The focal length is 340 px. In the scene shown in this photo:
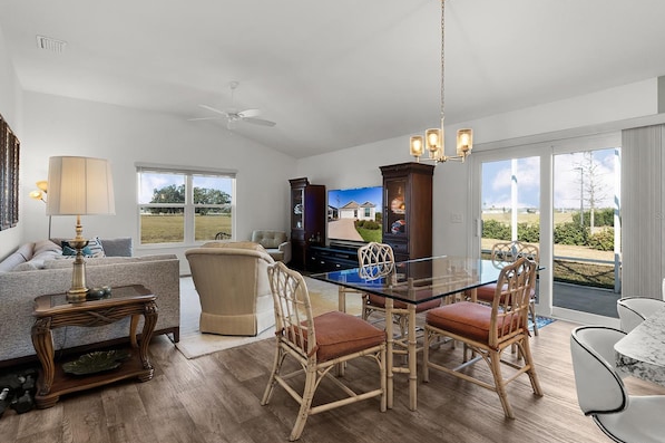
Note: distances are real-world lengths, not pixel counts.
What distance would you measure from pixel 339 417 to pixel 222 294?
67.5 inches

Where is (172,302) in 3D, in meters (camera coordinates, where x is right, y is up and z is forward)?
(-1.44, -0.73, 3.11)

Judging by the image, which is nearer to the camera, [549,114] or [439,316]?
[439,316]

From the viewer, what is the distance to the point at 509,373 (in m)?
2.57

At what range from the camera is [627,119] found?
126 inches

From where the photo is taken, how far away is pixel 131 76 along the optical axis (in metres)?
4.54

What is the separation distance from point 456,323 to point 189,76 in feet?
14.2

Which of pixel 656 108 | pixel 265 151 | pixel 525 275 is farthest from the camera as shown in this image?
pixel 265 151

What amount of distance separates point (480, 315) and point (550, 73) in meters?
2.61

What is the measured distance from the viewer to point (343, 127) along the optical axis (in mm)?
5614

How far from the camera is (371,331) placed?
2069mm

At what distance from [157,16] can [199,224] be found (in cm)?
419

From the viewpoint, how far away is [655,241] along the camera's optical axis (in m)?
3.10

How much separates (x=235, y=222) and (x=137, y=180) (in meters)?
1.88

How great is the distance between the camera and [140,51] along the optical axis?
3828mm

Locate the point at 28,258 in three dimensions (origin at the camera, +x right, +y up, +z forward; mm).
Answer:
(-3197, -384, 3671)

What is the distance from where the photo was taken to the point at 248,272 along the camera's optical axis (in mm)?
3163

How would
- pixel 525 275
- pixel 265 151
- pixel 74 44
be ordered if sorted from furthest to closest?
pixel 265 151, pixel 74 44, pixel 525 275

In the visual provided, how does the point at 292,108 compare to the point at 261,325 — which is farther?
the point at 292,108

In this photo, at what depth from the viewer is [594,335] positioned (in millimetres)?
1177

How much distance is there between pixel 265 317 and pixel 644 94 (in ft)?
13.9

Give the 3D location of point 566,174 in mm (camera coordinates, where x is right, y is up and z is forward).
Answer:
(2642, 530, 3808)

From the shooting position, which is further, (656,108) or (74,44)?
(74,44)
